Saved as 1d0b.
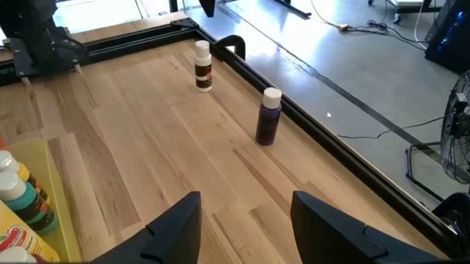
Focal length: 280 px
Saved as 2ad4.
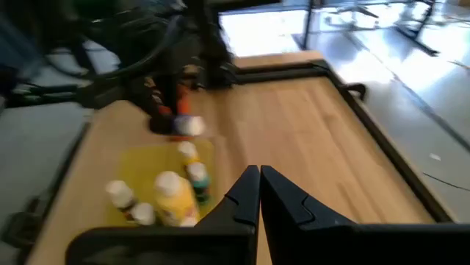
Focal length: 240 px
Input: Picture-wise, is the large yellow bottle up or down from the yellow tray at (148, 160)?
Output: down
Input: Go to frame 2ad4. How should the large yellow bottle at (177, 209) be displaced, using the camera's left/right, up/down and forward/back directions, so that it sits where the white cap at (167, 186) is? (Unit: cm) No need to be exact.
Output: 1 left; 4 up; 2 back
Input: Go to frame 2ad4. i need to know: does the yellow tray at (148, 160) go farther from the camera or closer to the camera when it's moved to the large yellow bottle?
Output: closer
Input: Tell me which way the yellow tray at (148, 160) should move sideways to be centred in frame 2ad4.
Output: right
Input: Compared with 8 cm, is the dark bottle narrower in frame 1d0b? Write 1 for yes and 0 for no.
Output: 1
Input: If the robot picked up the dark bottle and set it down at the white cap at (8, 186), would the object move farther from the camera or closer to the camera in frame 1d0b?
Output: closer
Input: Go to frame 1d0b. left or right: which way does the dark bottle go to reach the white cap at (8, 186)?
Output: left
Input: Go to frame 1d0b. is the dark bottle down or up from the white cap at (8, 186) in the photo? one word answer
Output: up
